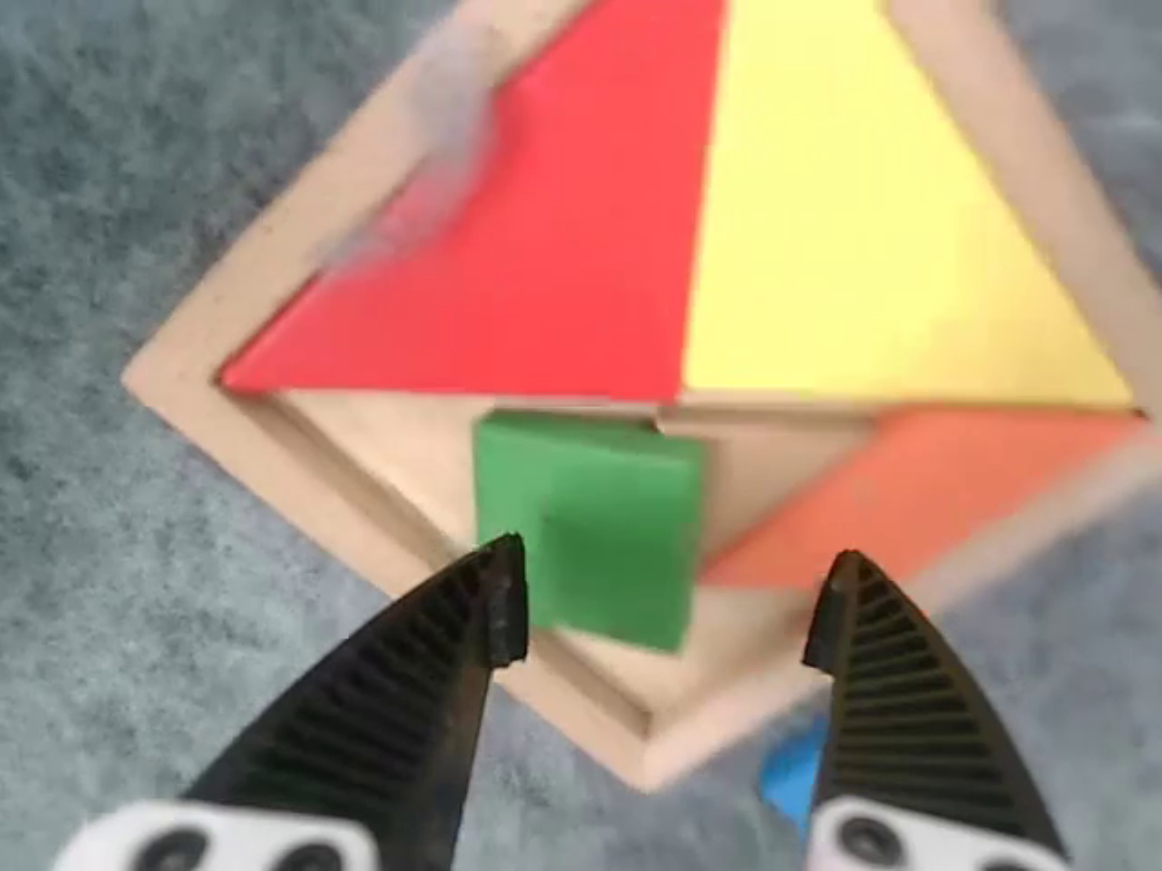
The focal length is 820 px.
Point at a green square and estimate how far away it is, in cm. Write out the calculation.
Pixel: (585, 523)
Edge pixels: (476, 519), (700, 541)
Size in the image = √((700 − 476)² + (541 − 519)²) = 225 px
True size ≈ 3.6 cm
Distance = focal length × true size / size in the image = 820 × 3.6 / 225 = 13.1 cm
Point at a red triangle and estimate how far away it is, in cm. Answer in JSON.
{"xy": [527, 236], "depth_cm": 11.2}
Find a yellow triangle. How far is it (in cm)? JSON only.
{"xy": [872, 236], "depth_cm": 11.3}
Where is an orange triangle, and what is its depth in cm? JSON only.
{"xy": [908, 492], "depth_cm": 13.1}
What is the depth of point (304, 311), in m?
0.117
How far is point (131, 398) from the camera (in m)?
0.134
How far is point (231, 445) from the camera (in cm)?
12.8
